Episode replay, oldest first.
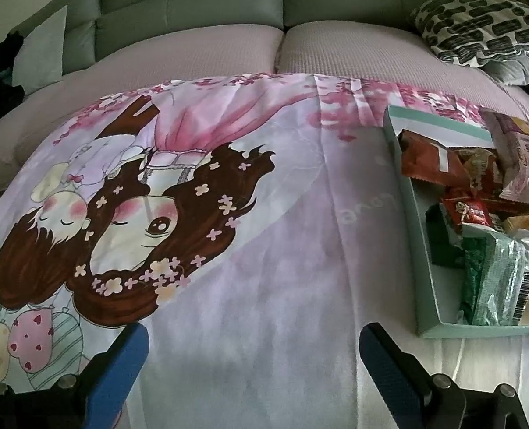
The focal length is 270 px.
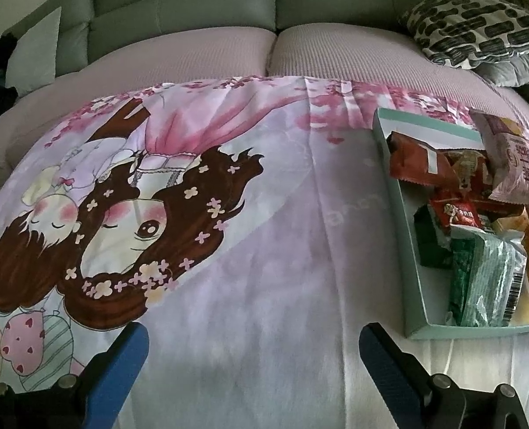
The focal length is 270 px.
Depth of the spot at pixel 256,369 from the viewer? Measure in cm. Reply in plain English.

Around 13.5 centimeters.

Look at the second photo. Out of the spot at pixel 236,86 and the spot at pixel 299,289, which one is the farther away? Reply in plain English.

The spot at pixel 236,86 lies farther out.

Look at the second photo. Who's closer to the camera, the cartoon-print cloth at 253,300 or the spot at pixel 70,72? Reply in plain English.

The cartoon-print cloth at 253,300, by the look of it.

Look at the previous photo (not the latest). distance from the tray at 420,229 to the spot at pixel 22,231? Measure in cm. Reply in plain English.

They're about 37.9 centimeters apart.

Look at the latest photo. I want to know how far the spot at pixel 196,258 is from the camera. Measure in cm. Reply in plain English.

It's about 18.6 centimeters away.

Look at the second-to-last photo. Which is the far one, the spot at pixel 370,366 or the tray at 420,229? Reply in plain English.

The tray at 420,229 is the farther one.

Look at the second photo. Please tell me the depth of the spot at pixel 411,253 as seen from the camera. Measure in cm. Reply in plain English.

14.7 centimeters or so.

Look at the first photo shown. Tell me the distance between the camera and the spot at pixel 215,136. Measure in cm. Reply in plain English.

It's roughly 27.7 centimeters from the lens.

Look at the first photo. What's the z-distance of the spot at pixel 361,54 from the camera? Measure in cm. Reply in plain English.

It's about 44.0 centimeters away.

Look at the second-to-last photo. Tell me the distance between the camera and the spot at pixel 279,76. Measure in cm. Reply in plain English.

Around 36.9 centimeters.

